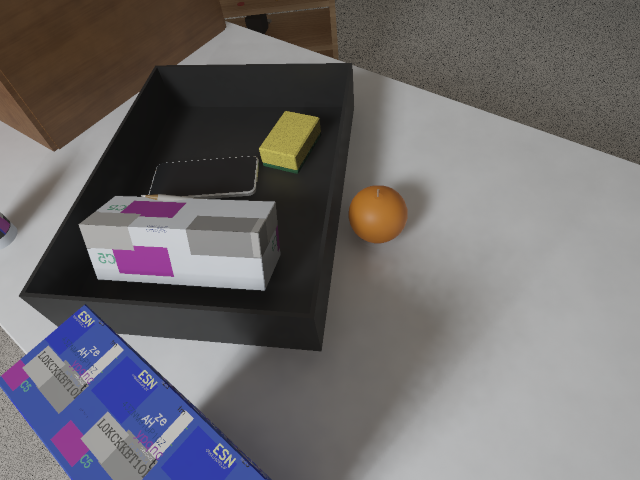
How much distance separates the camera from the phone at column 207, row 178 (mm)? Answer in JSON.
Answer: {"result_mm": 614}
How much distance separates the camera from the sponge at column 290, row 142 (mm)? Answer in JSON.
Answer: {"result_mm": 604}
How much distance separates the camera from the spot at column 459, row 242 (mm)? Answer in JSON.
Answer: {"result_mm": 525}
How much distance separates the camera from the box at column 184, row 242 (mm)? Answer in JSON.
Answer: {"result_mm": 460}
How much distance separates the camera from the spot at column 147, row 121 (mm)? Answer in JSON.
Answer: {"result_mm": 657}
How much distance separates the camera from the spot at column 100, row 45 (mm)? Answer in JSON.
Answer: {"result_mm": 685}
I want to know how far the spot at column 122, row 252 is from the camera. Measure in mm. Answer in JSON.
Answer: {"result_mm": 479}
